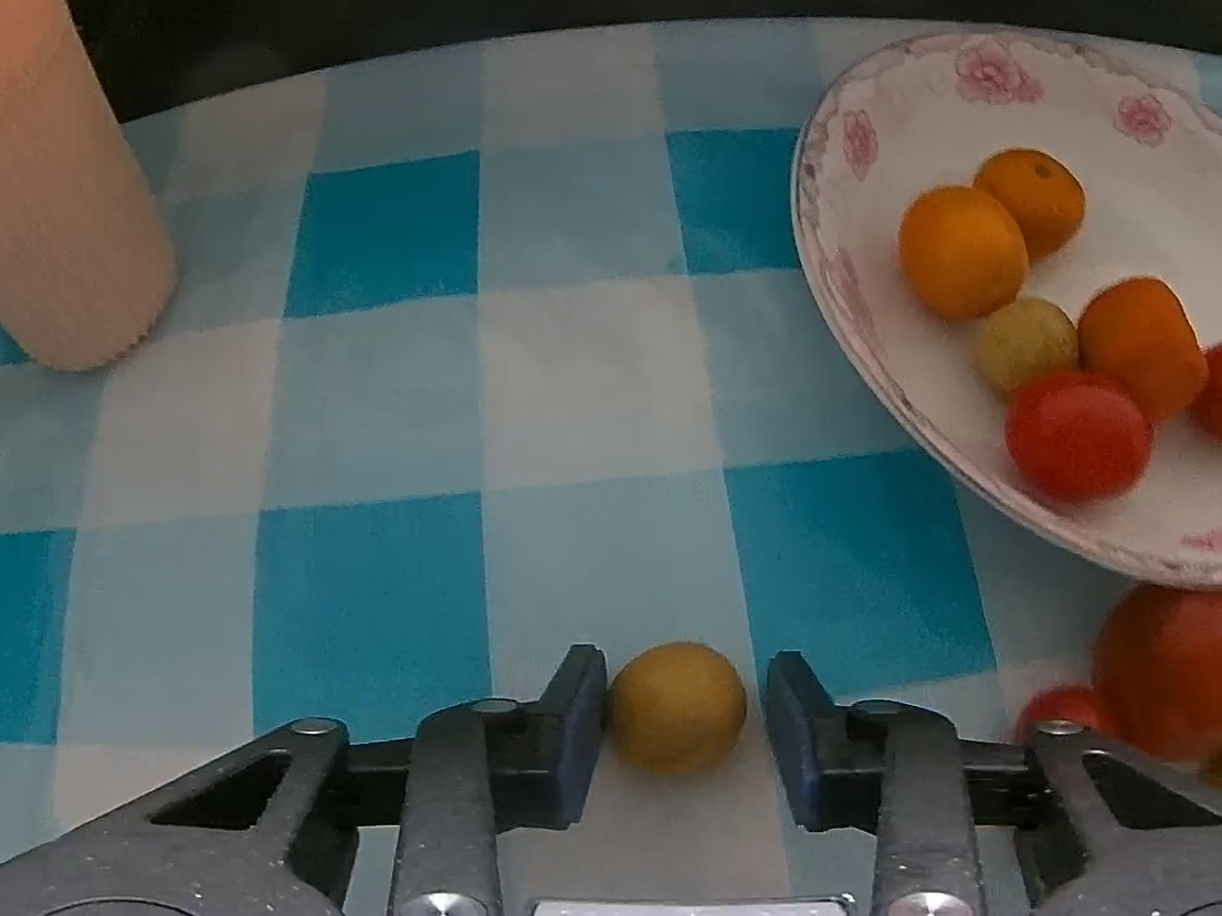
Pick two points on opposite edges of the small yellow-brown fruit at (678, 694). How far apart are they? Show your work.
True size: about 2.5 cm
Edge pixels: (678, 642), (678, 775)
Size in pixels = 775 - 642 = 133 px
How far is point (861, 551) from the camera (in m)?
0.187
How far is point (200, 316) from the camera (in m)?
0.202
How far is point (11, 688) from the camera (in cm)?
15.1
